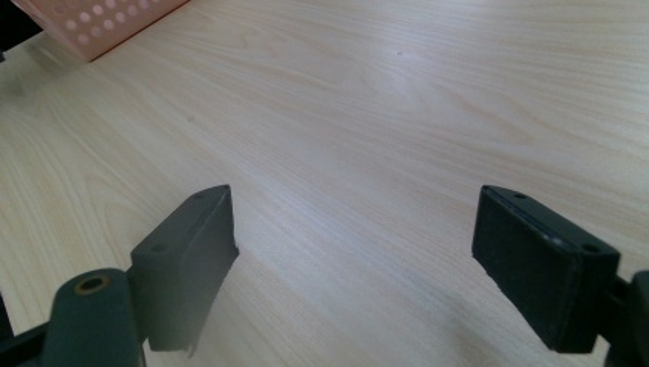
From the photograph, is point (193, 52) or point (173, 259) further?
point (193, 52)

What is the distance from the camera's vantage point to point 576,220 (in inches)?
5.54

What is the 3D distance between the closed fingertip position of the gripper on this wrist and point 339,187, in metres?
0.069

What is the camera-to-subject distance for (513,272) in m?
0.082

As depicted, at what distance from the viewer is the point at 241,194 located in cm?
19.4

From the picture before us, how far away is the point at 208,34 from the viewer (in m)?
0.334

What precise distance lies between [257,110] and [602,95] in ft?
0.674

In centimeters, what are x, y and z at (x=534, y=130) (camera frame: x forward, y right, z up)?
(17.3, 11.0, 2.7)

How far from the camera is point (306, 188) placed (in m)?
0.185

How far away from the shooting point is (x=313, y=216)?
0.173 metres

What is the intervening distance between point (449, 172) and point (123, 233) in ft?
0.620

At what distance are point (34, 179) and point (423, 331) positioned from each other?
292 millimetres

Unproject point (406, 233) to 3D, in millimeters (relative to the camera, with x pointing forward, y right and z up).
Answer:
(155, 38, -23)

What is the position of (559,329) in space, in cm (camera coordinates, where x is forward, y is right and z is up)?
(6.9, 4.9, -3.1)

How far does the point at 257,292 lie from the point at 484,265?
10.1 cm

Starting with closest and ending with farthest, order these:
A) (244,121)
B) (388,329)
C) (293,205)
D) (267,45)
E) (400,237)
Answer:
(388,329), (400,237), (293,205), (244,121), (267,45)

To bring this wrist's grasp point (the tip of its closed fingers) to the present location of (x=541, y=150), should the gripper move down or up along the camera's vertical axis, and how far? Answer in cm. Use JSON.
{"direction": "up", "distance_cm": 2.3}

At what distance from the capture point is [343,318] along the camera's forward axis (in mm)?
139

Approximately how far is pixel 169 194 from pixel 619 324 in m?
0.211

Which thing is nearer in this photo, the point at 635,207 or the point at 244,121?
the point at 635,207

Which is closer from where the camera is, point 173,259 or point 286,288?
point 173,259

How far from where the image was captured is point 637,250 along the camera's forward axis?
0.129 meters

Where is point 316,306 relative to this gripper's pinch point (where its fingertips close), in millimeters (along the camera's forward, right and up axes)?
(32, -12, -47)

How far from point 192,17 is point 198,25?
2.8 centimetres

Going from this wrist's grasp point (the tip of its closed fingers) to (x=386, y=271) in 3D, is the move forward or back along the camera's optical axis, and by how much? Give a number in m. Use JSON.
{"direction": "forward", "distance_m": 0.034}

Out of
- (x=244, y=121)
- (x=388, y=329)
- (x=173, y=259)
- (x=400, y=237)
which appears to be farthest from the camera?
(x=244, y=121)

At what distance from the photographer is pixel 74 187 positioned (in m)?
0.234
